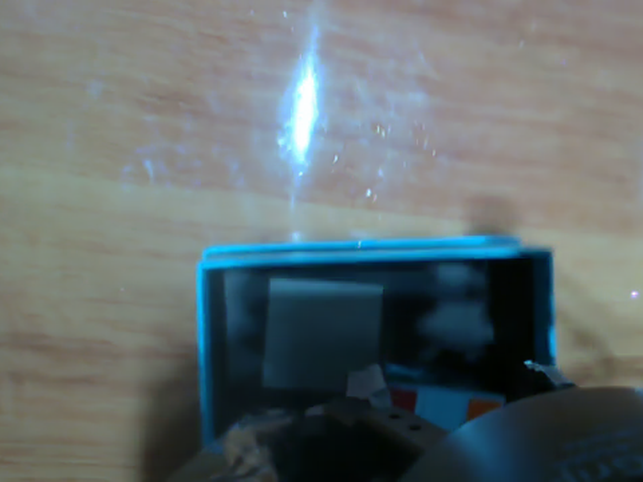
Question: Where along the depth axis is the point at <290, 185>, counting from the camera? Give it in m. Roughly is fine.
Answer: Around 0.31 m.

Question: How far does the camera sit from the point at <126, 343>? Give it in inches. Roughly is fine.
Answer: Its depth is about 12 in.

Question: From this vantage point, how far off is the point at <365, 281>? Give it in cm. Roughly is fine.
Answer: The depth is 26 cm.

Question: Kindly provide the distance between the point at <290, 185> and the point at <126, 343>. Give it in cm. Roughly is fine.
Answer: ~12 cm

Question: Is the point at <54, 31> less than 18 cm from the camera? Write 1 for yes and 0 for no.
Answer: 0

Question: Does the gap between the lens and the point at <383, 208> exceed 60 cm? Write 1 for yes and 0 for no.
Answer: 0

